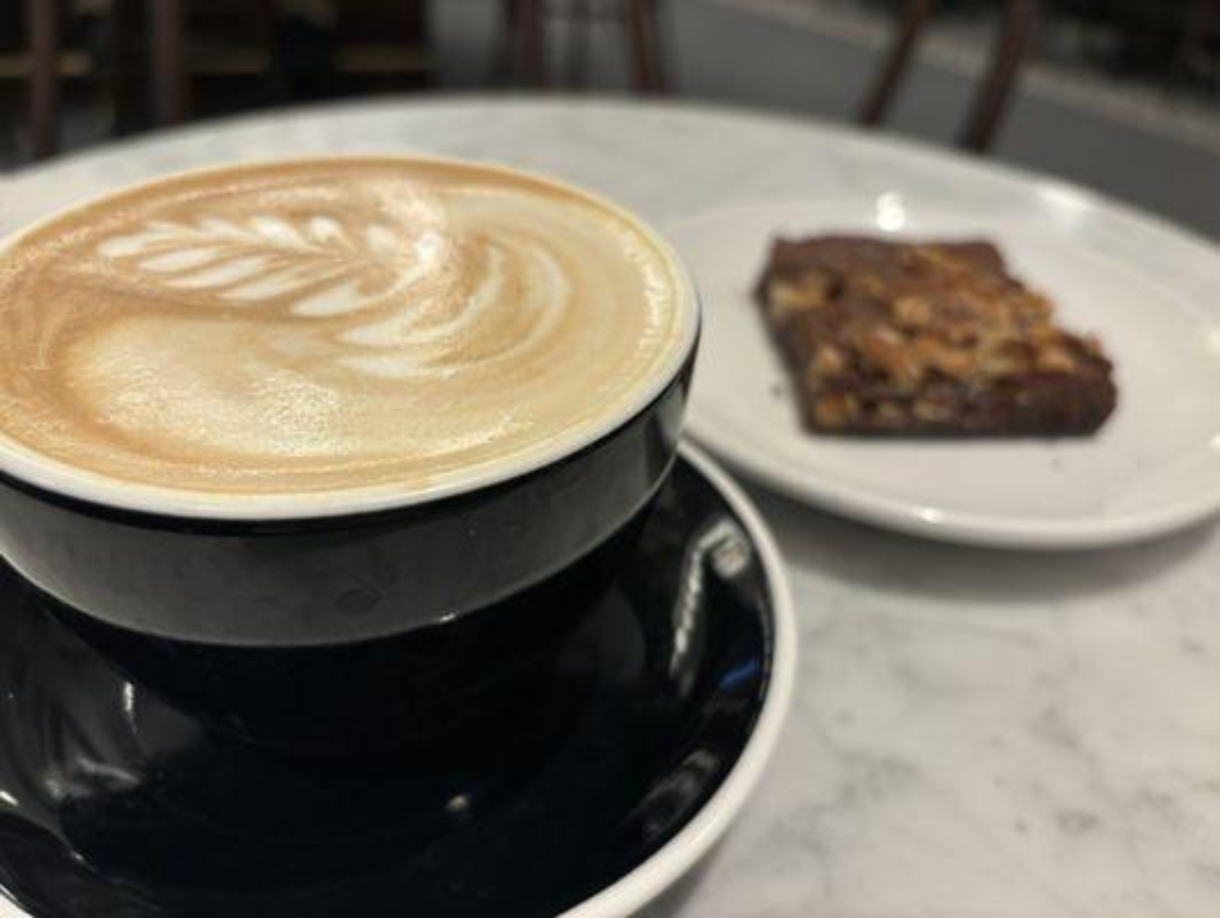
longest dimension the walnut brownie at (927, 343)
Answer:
That's around 7.8 centimetres.
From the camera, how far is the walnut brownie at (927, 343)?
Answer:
36.0 centimetres.
